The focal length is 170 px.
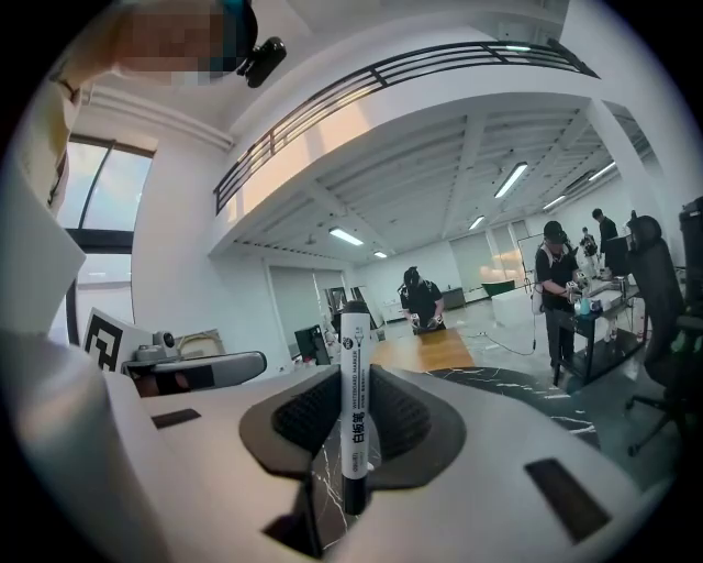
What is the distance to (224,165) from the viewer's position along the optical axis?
105.26 inches

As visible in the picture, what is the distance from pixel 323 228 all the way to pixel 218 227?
6.330 ft

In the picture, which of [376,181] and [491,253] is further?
[491,253]

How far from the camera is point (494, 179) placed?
8.233 feet

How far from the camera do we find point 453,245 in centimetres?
559.1

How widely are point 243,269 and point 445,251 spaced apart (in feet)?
20.053

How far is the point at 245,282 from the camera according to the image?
9.577 ft

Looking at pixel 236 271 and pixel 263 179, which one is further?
pixel 236 271

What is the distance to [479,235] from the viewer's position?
5.268 metres

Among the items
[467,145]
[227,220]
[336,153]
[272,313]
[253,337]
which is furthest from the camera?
[272,313]

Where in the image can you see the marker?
[355,409]

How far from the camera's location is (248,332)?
8.906 ft

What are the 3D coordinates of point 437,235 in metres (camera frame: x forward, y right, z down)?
(5.399, 2.929, -1.653)

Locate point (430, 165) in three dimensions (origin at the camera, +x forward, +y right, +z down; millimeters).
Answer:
(2020, 1104, -1719)

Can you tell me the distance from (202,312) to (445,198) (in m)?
5.096

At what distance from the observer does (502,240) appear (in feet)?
16.264

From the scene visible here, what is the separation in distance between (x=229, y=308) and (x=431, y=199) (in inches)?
175.48

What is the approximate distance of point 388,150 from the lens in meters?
1.630
